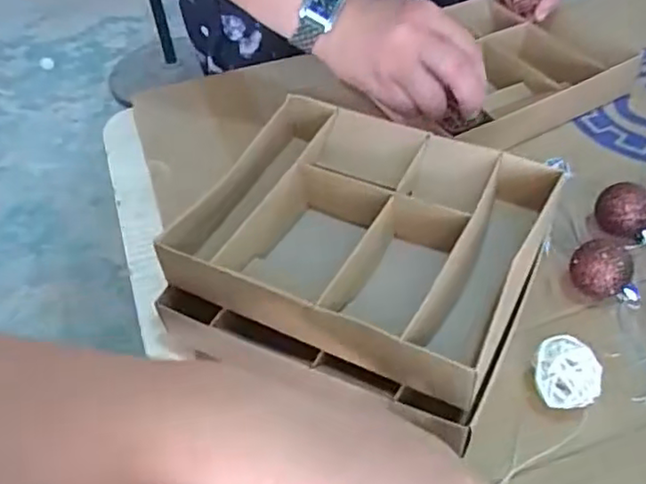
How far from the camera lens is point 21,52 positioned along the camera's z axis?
2.231 meters

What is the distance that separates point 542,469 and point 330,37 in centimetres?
33.3

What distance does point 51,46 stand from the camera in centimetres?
229.7

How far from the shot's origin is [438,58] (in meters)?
0.457

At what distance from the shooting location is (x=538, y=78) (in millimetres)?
568

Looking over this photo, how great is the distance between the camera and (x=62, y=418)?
29.1cm

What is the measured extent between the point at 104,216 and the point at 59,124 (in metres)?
0.504

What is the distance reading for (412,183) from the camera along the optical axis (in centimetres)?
44.3

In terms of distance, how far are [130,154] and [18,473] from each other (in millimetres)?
355

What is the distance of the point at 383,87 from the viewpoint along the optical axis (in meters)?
0.483

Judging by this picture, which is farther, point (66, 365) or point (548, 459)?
point (548, 459)

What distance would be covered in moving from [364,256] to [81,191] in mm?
1408

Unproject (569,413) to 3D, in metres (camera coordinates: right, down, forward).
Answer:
(0.142, 0.099, 0.380)

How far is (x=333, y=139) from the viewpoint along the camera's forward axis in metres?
0.468

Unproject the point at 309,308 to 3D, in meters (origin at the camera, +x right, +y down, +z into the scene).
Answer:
(-0.008, 0.036, 0.358)

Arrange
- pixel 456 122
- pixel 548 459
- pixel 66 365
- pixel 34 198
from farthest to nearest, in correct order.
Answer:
pixel 34 198 > pixel 456 122 > pixel 548 459 > pixel 66 365

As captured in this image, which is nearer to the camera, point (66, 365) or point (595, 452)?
point (66, 365)

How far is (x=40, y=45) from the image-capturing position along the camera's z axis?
2.311 metres

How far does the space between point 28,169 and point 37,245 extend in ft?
0.981

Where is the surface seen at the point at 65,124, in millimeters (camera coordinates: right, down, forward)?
(-763, -349, 1947)

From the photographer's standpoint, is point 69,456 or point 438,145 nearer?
point 69,456

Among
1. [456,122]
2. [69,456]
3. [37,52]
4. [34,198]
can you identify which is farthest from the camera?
[37,52]

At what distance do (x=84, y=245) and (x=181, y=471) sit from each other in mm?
1406
